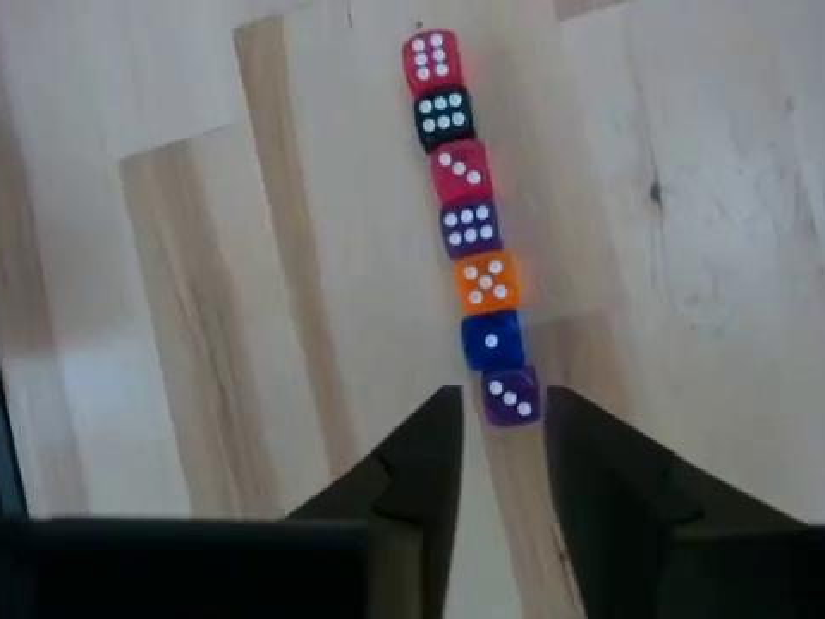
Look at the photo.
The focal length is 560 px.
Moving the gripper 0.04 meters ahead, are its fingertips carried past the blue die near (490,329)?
Yes.

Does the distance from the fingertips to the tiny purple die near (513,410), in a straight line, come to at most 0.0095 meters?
No.

